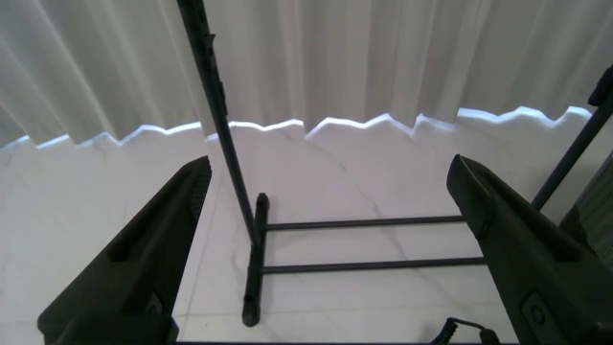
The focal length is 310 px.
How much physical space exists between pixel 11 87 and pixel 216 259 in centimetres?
105.2

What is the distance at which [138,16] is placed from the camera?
1017 mm

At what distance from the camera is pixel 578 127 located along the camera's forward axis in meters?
1.233

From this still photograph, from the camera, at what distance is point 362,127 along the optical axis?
1.293 m

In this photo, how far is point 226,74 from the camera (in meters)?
1.159

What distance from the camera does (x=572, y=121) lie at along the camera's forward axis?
1.272 meters

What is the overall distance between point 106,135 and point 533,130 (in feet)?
5.826

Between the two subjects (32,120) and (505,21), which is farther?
(32,120)

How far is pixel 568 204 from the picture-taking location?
3.134 feet

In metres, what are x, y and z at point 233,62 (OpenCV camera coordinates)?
(-0.270, -0.413, 1.142)

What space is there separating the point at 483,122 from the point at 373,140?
48.4 centimetres

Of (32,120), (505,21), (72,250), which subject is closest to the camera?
(72,250)

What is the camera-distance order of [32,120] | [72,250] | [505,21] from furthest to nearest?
[32,120] > [505,21] > [72,250]

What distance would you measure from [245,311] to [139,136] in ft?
3.104

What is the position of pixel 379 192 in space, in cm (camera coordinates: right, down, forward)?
(24.6, 6.0, 103.5)

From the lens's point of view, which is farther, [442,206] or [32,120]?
[32,120]

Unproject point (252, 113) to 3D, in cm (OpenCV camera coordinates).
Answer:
(-22.3, -25.1, 128.4)

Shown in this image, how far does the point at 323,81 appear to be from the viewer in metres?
1.196

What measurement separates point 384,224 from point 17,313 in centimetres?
101.3

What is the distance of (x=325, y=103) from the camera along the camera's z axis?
4.121 ft

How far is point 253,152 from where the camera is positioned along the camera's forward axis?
3.971ft

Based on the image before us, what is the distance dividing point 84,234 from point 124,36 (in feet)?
2.218

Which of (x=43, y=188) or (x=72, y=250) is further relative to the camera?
(x=43, y=188)
